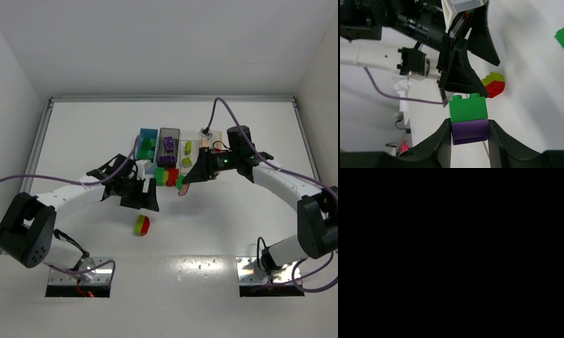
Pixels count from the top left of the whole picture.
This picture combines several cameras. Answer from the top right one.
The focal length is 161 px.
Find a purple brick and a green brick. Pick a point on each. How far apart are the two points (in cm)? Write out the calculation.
Purple brick: pixel (470, 131), depth ≈ 13.5 cm
Green brick: pixel (468, 108), depth ≈ 13.5 cm
Gap in the image plane ≈ 2.0 cm
Depth gap = 13.5 − 13.5 = 0.0 cm
Straight-line distance = √(gap in the image plane² + depth gap²) = √(2.0² + 0.0²) = 2.0 cm
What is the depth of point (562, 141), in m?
0.250
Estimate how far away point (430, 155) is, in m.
0.070
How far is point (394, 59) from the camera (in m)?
0.430
